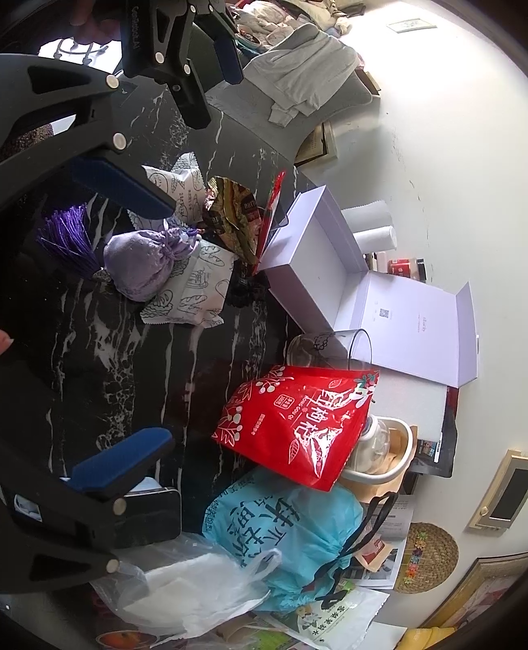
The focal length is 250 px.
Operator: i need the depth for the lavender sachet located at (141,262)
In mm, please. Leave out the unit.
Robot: 191
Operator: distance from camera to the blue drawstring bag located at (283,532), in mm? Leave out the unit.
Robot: 190
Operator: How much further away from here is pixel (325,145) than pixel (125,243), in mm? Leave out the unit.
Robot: 702
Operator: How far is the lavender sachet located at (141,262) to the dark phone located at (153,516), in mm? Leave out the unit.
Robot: 242
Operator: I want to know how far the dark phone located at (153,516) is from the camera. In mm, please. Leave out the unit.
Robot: 182
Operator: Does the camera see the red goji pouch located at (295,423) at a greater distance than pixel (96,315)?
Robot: Yep
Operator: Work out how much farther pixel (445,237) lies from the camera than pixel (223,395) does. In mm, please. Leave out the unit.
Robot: 231
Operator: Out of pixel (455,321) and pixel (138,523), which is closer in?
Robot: pixel (138,523)
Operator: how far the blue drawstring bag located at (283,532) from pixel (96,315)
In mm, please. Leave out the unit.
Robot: 285
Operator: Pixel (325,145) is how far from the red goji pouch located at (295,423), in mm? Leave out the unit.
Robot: 1159
